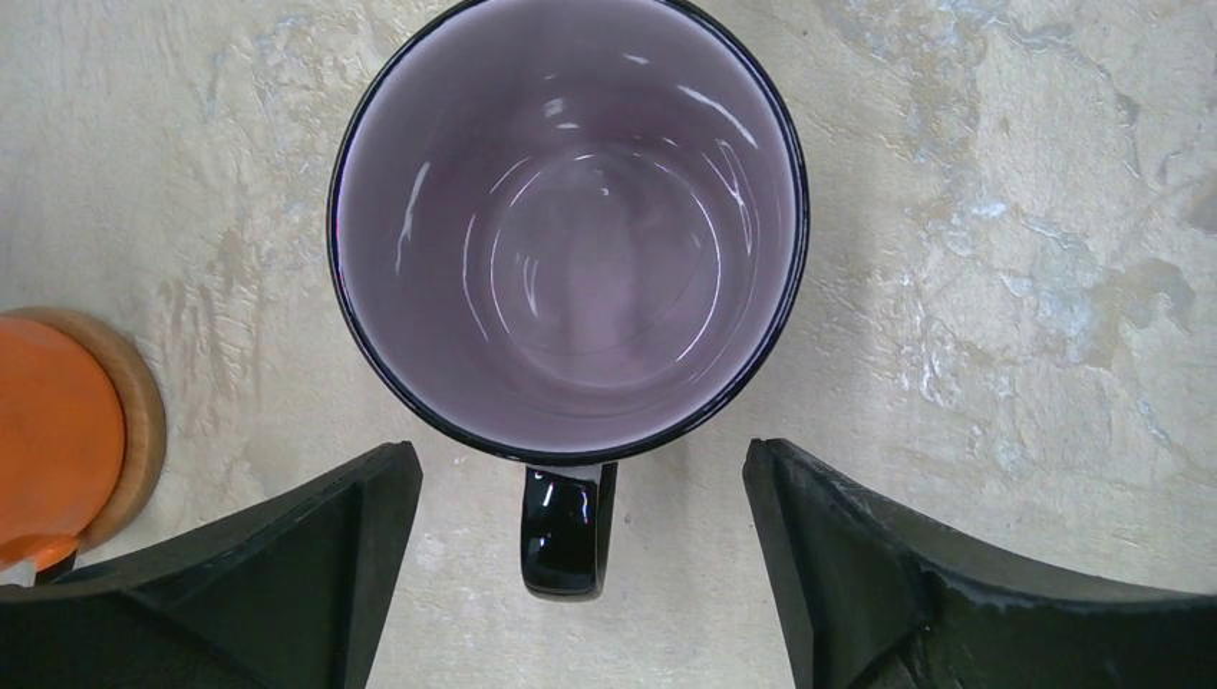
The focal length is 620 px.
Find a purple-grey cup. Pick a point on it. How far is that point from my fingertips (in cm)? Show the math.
Where the fingertips would meet: pixel (585, 455), depth ≈ 14.8 cm
Purple-grey cup: pixel (571, 221), depth ≈ 19.4 cm
Ahead = object depth - fingertip depth = 19.4 - 14.8 = 4.6 cm
Right of the fingertips ≈ -0.7 cm
Down from the fingertips ≈ -6.6 cm
Total distance = sqrt(ahead^2 + right^2 + down^2) = sqrt(4.6^2 + (-0.7)^2 + (-6.6)^2) = 8.1 cm
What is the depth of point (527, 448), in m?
0.113
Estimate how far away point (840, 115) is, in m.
0.197
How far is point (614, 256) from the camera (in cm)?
19.6
